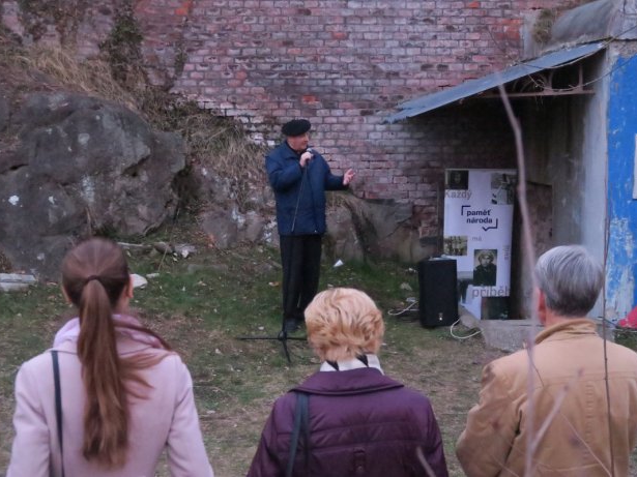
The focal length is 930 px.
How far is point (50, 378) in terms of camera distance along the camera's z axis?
256 centimetres

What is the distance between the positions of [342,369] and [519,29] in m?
8.17

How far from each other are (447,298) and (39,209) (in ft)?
12.8

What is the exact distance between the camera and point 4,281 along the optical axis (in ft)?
26.8

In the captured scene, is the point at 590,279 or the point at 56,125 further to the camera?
the point at 56,125

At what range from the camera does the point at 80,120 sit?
9.03m

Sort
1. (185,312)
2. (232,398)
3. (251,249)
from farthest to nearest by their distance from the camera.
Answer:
1. (251,249)
2. (185,312)
3. (232,398)

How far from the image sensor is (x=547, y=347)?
2.70 metres

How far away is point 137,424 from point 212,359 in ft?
15.5

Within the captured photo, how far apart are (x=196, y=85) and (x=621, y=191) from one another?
185 inches

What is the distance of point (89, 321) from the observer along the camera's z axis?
2574mm

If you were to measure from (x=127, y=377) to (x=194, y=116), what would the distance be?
779 centimetres

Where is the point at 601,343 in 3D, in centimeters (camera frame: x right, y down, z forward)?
(84, 31, 274)

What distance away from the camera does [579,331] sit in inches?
107

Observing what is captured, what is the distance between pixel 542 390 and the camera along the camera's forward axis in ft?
8.62

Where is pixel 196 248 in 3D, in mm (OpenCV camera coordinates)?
(-1223, 104, 9320)

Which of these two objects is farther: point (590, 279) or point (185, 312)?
point (185, 312)

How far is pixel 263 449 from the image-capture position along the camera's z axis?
108 inches

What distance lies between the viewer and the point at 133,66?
1017 cm

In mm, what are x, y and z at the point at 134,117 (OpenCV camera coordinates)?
(-1851, -1217, 9359)

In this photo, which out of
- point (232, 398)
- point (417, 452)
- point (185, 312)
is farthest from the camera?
point (185, 312)

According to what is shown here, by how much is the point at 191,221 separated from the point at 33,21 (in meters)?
2.79

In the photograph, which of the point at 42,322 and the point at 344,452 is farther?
the point at 42,322
